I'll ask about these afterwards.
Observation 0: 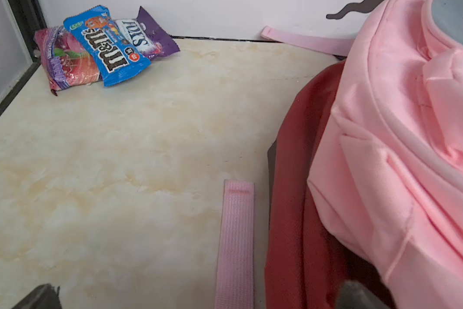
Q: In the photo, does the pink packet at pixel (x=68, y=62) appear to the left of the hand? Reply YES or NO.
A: YES
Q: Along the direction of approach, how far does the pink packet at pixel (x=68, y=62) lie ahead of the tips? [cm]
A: Roughly 29.6 cm
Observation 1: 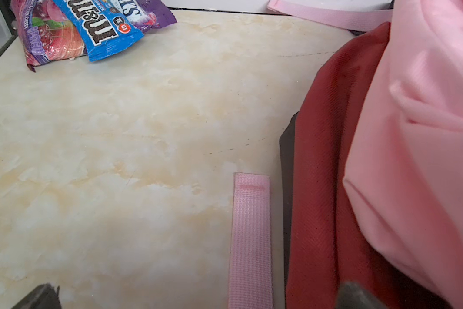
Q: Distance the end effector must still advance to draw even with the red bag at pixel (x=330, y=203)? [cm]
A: Roughly 5.6 cm
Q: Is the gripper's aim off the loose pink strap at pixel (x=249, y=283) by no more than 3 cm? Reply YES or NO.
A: NO
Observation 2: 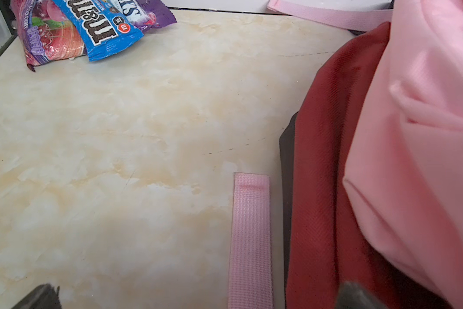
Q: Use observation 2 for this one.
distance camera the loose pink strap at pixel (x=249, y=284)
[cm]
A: Roughly 17.2 cm
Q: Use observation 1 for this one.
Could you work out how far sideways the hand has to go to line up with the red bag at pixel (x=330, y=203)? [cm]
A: Right 7.0 cm
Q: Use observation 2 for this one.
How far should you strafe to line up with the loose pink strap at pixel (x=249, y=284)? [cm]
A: Right 3.4 cm
